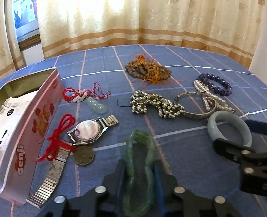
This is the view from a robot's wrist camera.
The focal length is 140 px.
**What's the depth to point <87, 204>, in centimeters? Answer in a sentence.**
The camera sees point <87, 204> at a depth of 5.6 cm.

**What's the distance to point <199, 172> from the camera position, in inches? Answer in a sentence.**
From the lens, point <199, 172> is about 4.5 in away.

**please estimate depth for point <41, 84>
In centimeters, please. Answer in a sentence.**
From the viewpoint of this photo, point <41, 84> is 20.9 cm away.

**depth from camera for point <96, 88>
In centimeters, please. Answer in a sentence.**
Point <96, 88> lies at roughly 22.6 cm from the camera.

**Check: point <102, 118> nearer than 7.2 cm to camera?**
no

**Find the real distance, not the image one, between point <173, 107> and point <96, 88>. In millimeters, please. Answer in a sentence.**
The segment joining point <173, 107> and point <96, 88> has a length of 130 mm.

